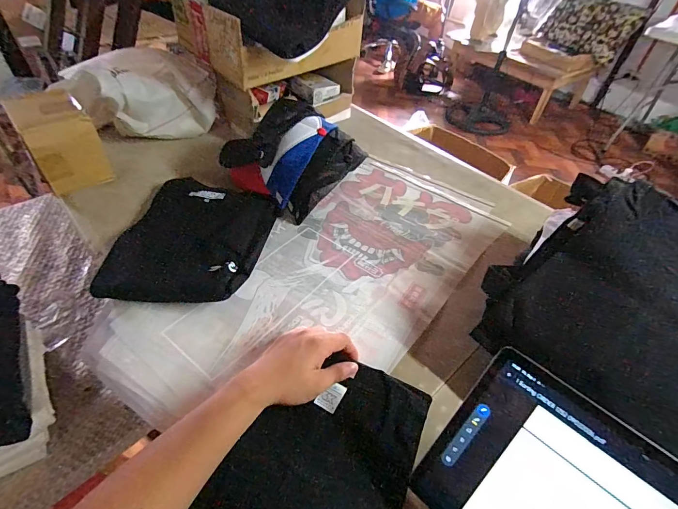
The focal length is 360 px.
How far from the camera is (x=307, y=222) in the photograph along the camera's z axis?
66.1cm

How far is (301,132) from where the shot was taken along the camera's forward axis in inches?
24.71

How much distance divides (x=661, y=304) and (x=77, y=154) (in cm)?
86.3

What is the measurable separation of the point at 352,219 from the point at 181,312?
0.34 meters

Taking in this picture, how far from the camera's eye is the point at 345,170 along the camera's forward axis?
0.65 m

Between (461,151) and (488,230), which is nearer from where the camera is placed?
(488,230)

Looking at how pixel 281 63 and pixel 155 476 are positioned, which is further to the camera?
pixel 281 63

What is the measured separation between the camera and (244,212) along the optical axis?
2.070ft

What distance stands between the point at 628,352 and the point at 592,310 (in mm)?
53

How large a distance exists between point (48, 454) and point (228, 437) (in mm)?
284

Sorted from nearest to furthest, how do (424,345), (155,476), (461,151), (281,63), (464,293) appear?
1. (155,476)
2. (424,345)
3. (464,293)
4. (281,63)
5. (461,151)

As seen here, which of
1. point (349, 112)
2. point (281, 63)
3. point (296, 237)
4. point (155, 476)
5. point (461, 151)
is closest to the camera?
point (155, 476)

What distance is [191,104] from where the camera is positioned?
76.2cm

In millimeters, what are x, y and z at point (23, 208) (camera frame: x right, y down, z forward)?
(-714, -103, 815)

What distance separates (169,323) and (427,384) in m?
0.35

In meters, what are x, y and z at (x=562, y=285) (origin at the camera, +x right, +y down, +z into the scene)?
(0.271, 0.037, 0.437)

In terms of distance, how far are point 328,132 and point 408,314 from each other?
1.147 ft

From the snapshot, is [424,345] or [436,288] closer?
[424,345]

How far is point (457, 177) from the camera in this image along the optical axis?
80.9cm

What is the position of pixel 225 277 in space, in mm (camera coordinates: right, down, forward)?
(-162, 33, 515)

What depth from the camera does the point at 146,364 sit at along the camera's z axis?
0.45 m

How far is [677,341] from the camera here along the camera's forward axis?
14.92 inches

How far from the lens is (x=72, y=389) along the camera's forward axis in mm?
522
